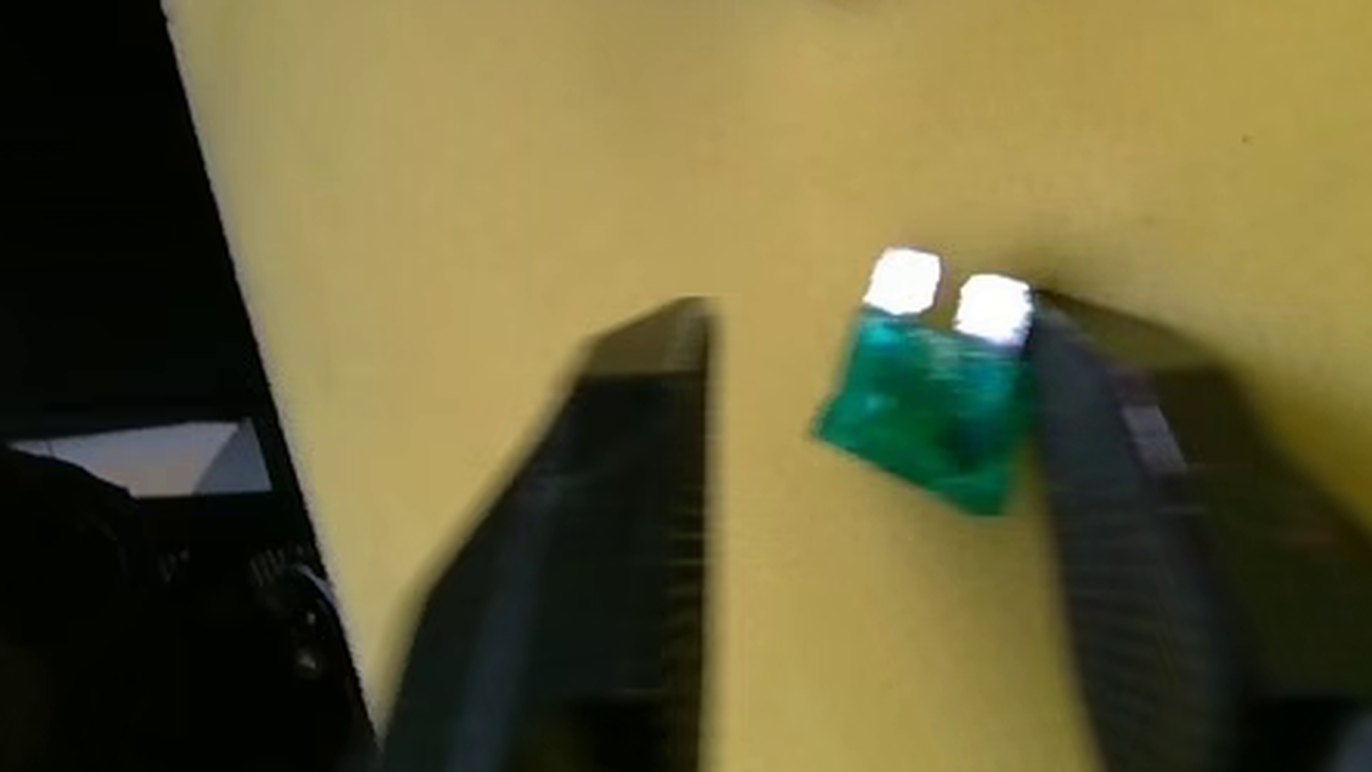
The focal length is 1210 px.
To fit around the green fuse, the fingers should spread 15 millimetres.
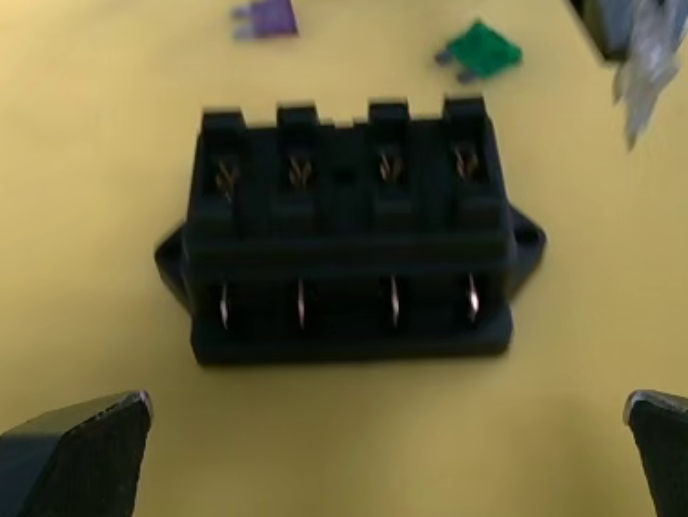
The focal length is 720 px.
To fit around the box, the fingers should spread 48 millimetres.
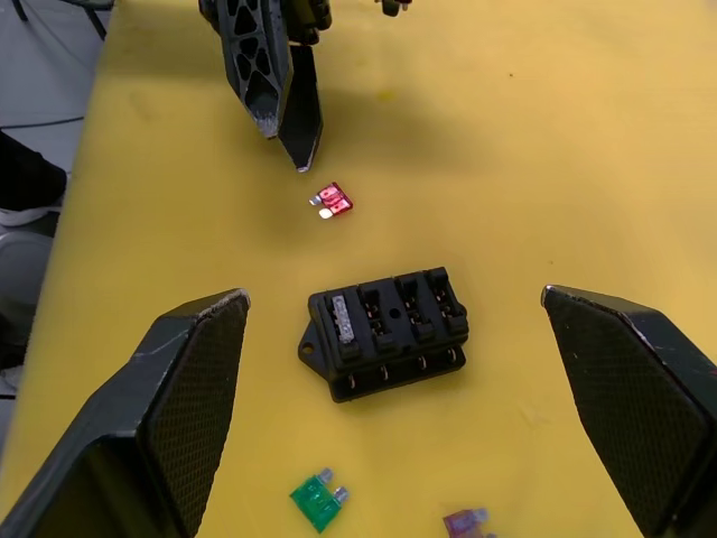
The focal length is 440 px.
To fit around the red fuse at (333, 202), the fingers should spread 17 millimetres.
